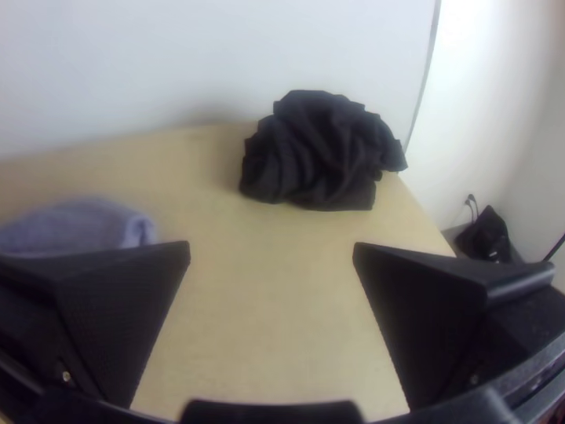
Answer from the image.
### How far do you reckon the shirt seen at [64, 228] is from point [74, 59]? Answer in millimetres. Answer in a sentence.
A straight line from the shirt seen at [64, 228] to point [74, 59] would be 448 mm long.

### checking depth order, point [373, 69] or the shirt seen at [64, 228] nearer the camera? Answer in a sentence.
Between point [373, 69] and the shirt seen at [64, 228], the one more in the foreground is the shirt seen at [64, 228].

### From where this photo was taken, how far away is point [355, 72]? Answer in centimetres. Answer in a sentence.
Looking through the camera, point [355, 72] is about 58.8 cm away.

